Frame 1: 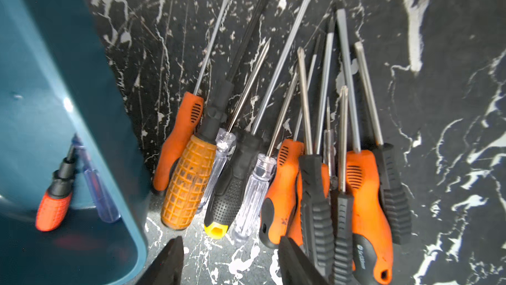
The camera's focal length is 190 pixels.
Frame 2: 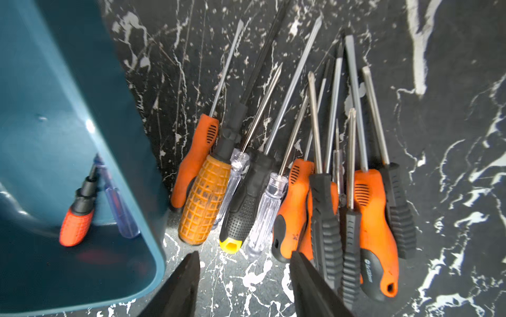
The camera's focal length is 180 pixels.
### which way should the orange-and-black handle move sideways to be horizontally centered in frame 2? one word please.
Right.

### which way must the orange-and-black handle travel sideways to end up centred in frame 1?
Right.

